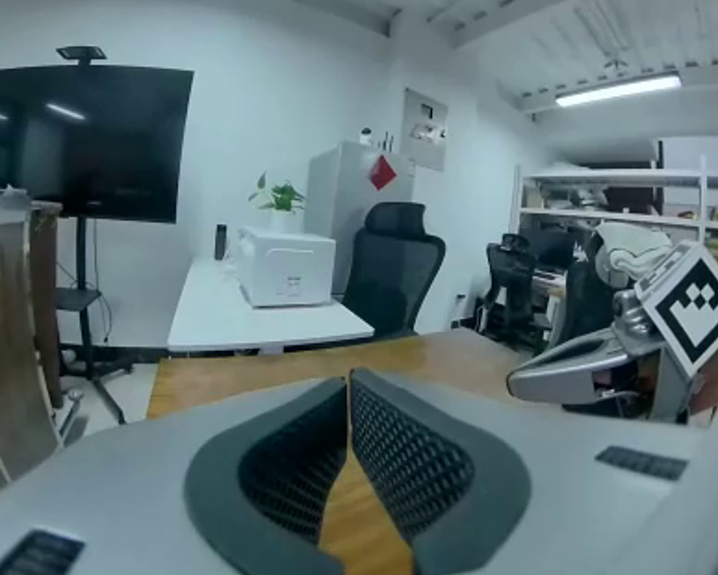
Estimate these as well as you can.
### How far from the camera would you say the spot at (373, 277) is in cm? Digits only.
138

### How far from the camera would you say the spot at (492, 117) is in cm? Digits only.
259

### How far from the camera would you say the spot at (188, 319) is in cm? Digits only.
76

